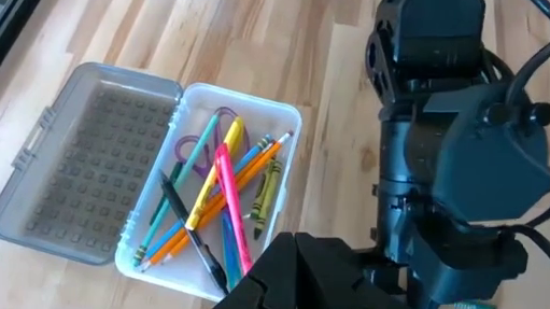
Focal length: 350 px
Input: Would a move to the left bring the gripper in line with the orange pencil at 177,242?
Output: Yes
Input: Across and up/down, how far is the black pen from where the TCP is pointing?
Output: 6.0cm left, then 13.2cm down
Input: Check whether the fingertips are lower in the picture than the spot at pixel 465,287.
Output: No
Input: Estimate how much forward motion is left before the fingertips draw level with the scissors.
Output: 29.2cm
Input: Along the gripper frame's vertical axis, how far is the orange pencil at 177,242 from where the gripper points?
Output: 11.2cm down
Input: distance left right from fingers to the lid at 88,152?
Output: 21.5cm left
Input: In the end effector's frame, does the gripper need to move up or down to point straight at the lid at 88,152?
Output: Down
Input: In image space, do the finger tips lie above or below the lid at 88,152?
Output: Below
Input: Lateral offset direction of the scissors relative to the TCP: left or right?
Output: Left
